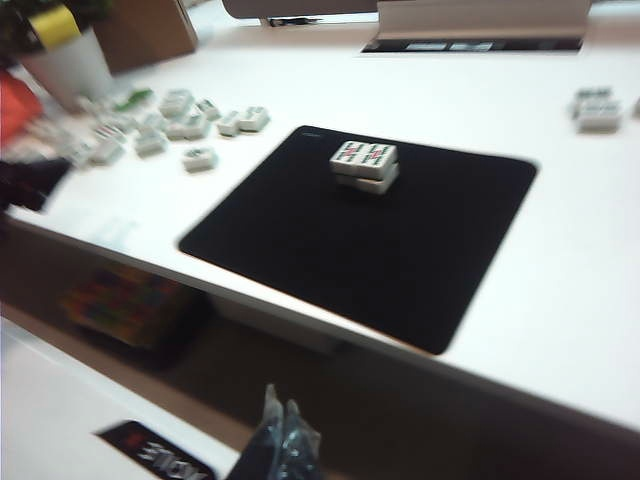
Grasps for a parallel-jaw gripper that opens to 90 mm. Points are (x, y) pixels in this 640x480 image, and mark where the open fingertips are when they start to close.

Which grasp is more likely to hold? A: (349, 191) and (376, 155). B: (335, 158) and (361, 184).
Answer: A

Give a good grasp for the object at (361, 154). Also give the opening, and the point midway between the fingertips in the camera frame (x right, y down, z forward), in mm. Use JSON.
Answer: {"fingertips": [[374, 196], [398, 158]], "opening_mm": 77, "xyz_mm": [75, -77, 561]}

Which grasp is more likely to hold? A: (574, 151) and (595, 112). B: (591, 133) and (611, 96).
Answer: B

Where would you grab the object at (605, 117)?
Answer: [[566, 114], [625, 113]]

